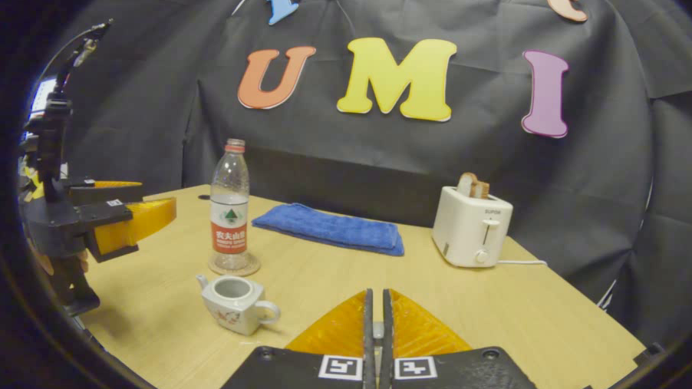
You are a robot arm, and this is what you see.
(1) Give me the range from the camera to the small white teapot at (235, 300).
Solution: 0.220 metres
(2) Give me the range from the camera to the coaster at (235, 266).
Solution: 0.383 metres
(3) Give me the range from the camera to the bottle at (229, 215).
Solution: 0.358 metres
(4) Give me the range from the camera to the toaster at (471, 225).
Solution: 0.459 metres
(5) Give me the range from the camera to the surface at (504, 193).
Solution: 0.620 metres
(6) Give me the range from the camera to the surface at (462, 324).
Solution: 0.281 metres
